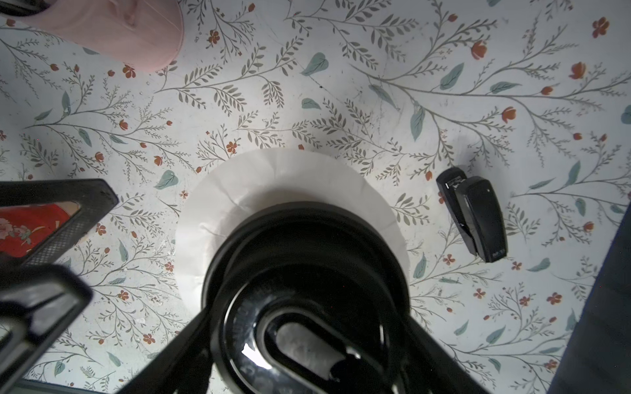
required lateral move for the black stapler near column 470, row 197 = right
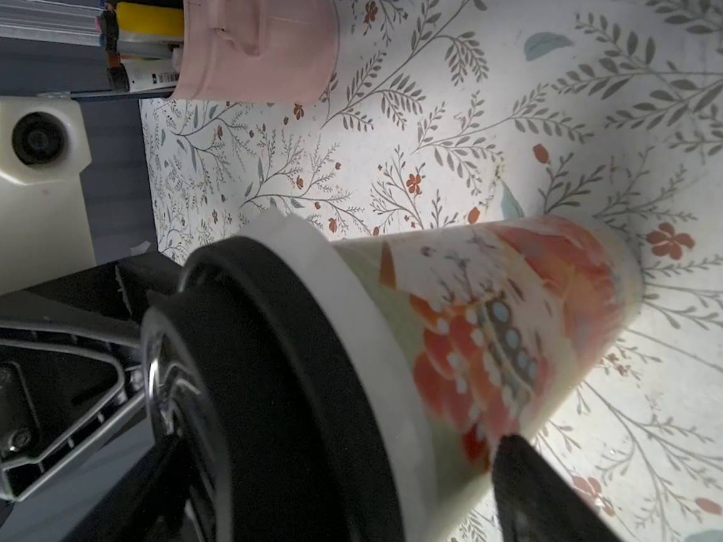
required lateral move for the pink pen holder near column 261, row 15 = left
